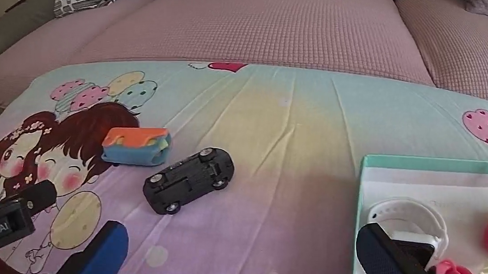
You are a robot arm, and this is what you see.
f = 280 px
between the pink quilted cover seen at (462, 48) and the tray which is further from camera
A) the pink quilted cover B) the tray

A

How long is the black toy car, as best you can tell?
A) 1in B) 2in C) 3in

C

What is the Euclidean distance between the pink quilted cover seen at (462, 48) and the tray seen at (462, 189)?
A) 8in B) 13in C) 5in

B

